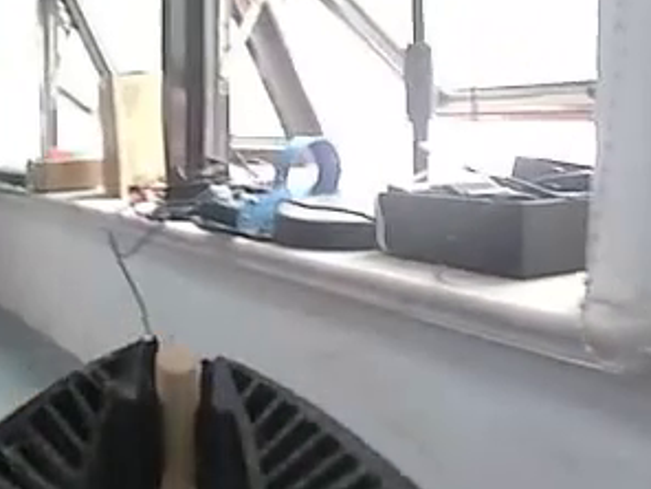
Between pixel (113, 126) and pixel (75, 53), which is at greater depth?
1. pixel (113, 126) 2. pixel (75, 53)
2
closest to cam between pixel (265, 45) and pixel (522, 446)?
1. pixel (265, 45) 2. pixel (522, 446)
2
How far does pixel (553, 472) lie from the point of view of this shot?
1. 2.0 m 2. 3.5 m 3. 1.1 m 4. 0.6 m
4
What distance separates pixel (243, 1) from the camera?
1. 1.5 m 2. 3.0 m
1
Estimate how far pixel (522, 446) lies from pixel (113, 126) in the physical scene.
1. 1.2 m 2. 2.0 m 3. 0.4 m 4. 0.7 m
1
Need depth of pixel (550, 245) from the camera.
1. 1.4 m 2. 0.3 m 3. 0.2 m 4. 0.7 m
4
